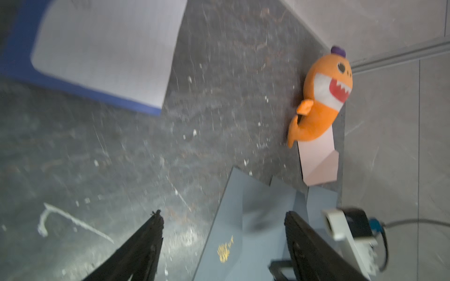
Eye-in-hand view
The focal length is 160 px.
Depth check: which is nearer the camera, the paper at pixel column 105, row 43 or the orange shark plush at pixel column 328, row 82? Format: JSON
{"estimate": "paper"}
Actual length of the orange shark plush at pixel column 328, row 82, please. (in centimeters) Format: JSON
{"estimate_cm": 20.9}
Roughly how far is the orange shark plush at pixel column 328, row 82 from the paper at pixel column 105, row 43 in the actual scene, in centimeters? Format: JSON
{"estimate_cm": 38.7}
